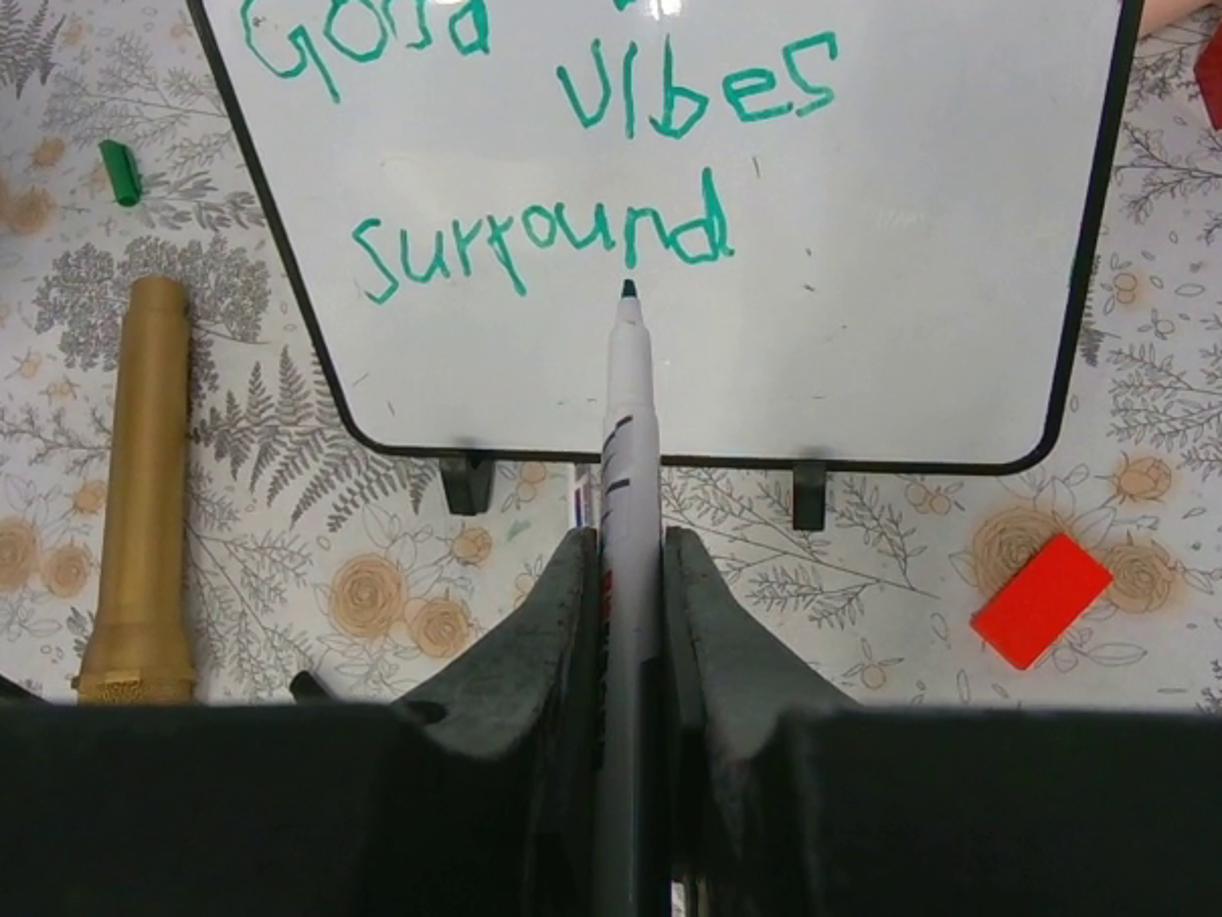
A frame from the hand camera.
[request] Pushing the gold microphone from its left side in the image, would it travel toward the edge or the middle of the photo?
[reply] the middle
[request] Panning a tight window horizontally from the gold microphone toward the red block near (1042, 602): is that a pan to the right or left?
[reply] right
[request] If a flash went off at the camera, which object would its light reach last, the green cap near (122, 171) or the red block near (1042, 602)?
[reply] the green cap
